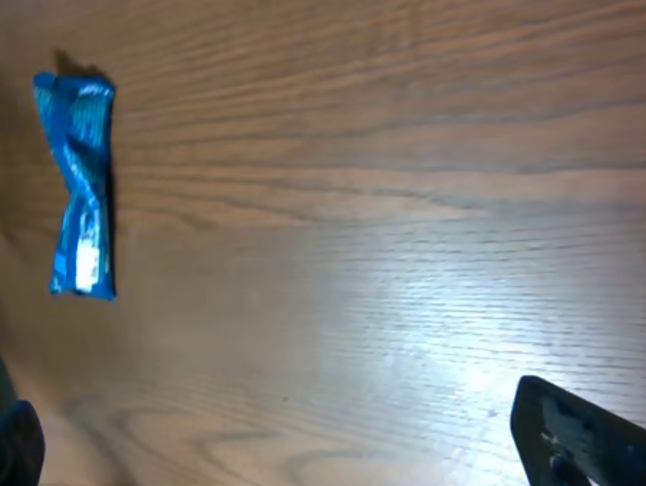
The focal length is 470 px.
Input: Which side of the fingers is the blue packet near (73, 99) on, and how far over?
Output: Left by 13.7 centimeters.
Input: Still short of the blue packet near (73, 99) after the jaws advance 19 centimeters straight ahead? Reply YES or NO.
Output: YES.
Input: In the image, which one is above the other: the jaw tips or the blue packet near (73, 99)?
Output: The blue packet near (73, 99).
